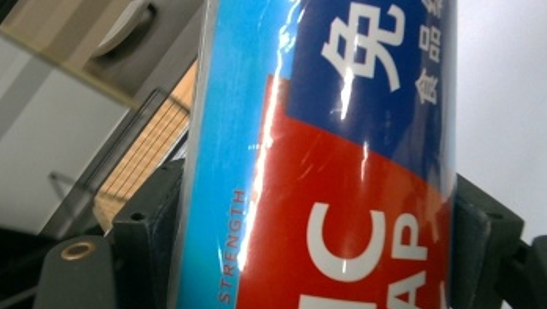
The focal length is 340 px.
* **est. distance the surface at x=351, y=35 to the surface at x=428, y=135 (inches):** 1
